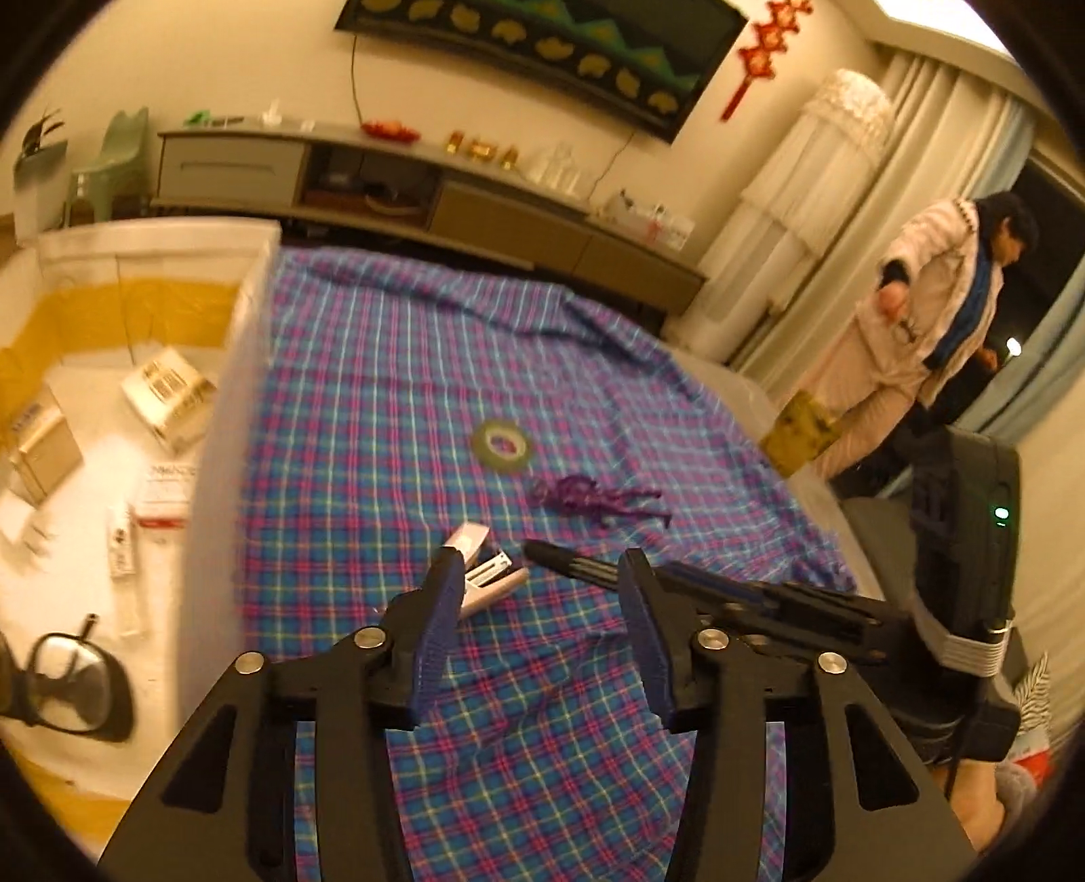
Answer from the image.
> Do you know how wide the tape roll located at (504, 445) is?
~1.9 in
> Which would the camera see as farther away: the tape roll located at (504, 445) or the pink stapler located at (485, 574)?
the tape roll
> Next: the white container located at (231, 380) or the plaid cloth located at (421, 353), which is closer to the camera?
the white container
> Kindly provide the distance between the TV cabinet located at (407, 184) and the white container located at (231, 380).
~64.9 in
